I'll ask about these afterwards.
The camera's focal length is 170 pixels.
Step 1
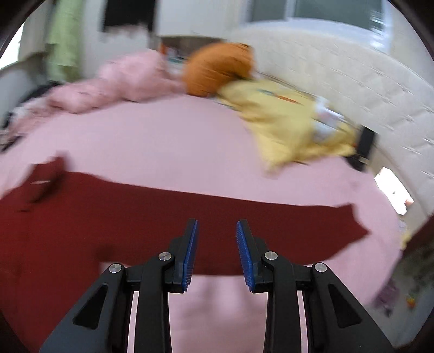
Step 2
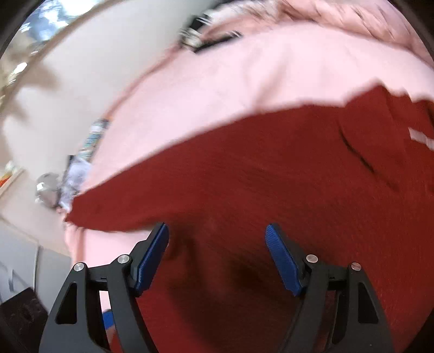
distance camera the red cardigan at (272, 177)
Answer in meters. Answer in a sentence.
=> The red cardigan at (272, 177) appears at a camera distance of 0.147 m.
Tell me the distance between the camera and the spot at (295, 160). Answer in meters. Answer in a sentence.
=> The range from the camera to the spot at (295, 160) is 0.146 m.
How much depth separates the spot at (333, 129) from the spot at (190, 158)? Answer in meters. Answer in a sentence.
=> From the camera, the spot at (190, 158) is more distant than the spot at (333, 129) by 0.062 m.
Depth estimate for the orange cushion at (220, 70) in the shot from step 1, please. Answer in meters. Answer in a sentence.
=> The depth of the orange cushion at (220, 70) in the shot from step 1 is 0.600 m.
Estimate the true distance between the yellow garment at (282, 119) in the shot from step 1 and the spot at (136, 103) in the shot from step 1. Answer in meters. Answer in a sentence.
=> The yellow garment at (282, 119) in the shot from step 1 and the spot at (136, 103) in the shot from step 1 sit about 0.584 m from each other.
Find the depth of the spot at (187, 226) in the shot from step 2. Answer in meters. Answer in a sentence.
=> From the lens, the spot at (187, 226) in the shot from step 2 is about 0.157 m away.
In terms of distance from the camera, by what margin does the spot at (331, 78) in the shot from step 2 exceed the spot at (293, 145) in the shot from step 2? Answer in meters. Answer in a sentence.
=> The depth gap between the spot at (293, 145) in the shot from step 2 and the farther spot at (331, 78) in the shot from step 2 is 0.029 m.
